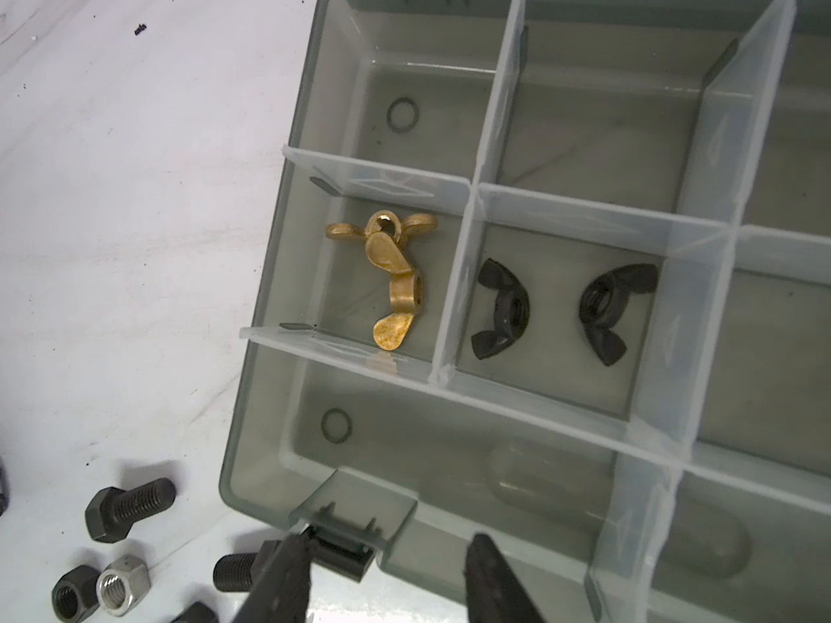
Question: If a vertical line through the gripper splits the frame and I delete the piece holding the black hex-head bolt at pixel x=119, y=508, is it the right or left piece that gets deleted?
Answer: Left.

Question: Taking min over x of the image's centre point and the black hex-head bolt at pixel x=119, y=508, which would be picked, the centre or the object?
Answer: The object.

